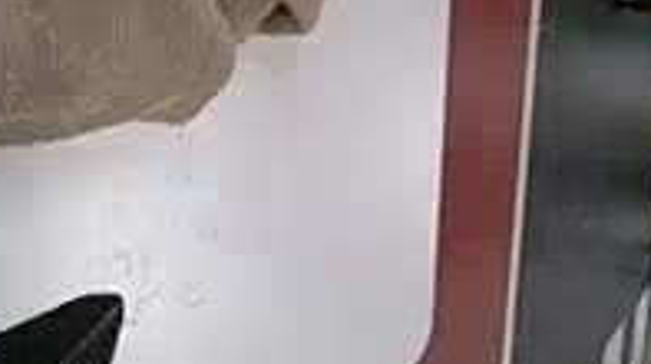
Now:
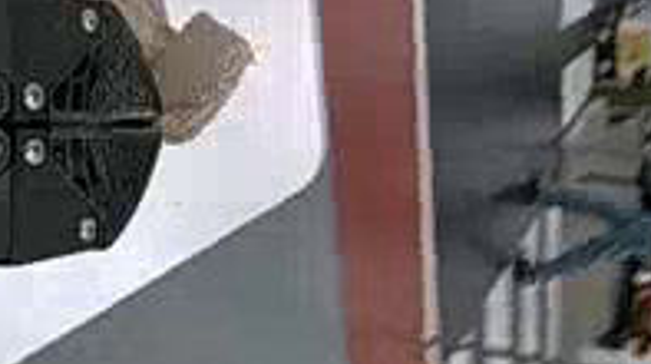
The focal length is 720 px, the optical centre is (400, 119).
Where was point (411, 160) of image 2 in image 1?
[501, 252]
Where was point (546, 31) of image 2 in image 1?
out of view
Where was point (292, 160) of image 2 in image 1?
[397, 345]
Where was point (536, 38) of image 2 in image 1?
[644, 133]
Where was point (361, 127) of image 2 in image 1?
[456, 216]
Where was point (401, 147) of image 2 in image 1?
[493, 238]
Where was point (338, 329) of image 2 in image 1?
out of view
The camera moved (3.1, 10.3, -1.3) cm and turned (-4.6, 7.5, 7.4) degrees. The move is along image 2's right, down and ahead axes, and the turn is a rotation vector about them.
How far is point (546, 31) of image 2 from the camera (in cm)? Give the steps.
Same point in image 1: out of view, so can't triangulate
Estimated depth: about 588.2 cm
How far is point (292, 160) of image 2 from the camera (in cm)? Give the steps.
Same point in image 1: (397, 345)
Lens distortion: small
Without the rotation = (397, 345) rotated by (4.6, -7.5, -7.4) degrees = (329, 289)
Shift in y = 289 - 160 = 129 px
Pixels from centre = 289 - 119 = 170 px
Depth = (focal length * move down - pixels from centre * move ahead) / shift = (720 * 10.3 - 170 * (-1.3)) / 129 = (7416 - (-221)) / 129 = 7637 / 129 = 59.2 cm
